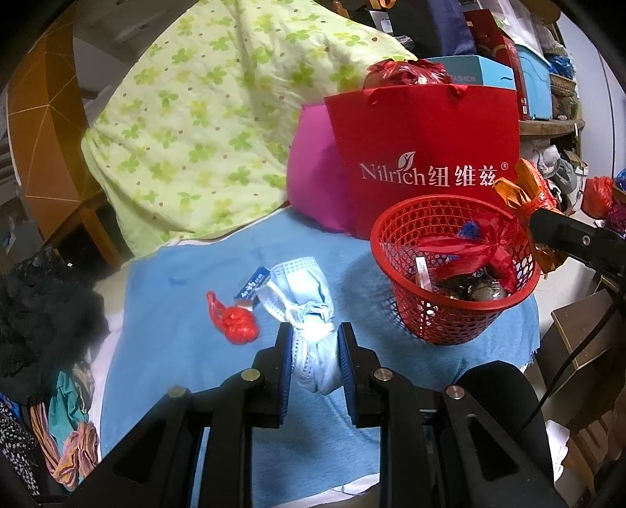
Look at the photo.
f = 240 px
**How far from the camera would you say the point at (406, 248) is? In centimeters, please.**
37.8 cm.

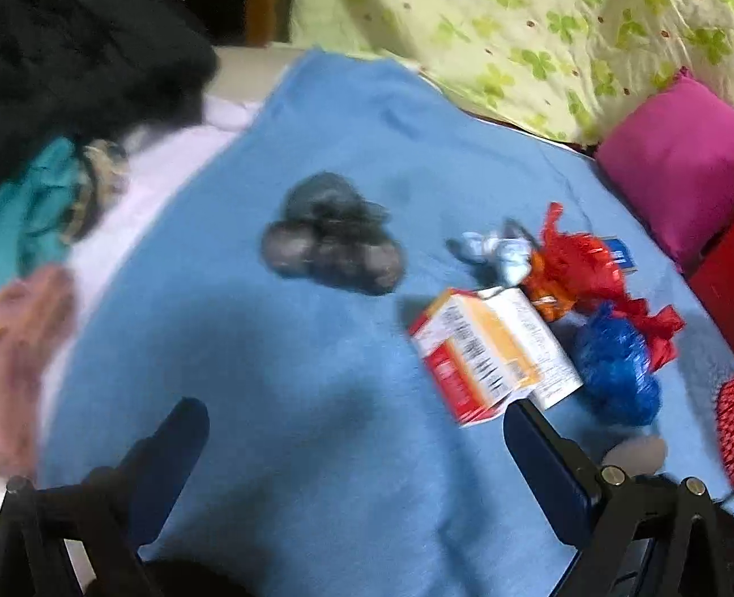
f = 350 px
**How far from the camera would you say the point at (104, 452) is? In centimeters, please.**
16.2 cm.

